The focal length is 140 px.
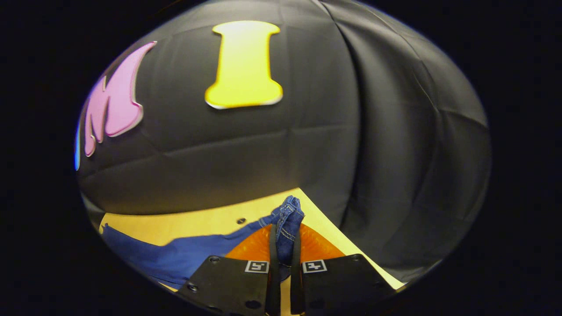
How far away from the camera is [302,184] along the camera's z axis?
19.17 inches

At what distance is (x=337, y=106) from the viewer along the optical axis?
0.408 metres

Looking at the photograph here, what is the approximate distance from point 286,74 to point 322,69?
0.133m

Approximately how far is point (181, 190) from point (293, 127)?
409 mm

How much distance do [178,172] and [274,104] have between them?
35.2 cm

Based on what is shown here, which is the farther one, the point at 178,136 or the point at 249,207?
the point at 249,207

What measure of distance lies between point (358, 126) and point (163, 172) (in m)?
0.701

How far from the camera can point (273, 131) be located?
37.3cm

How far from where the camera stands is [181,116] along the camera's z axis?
27.1 cm

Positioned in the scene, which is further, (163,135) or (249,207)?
(249,207)

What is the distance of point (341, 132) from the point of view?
452 millimetres

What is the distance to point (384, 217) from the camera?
434 millimetres

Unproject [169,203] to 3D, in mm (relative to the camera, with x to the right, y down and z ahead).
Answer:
(-391, 167, 351)

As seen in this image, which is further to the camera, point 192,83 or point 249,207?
point 249,207

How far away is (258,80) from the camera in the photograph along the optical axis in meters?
0.297

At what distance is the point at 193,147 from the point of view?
0.320m

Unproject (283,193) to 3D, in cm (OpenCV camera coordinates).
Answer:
(0.5, 12.2, 46.5)

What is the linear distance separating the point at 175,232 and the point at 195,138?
0.327 m

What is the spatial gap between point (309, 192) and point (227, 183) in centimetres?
29.7

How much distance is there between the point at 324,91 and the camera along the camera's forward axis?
372 mm

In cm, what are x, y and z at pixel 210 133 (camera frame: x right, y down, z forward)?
(-18.2, -8.1, 32.1)
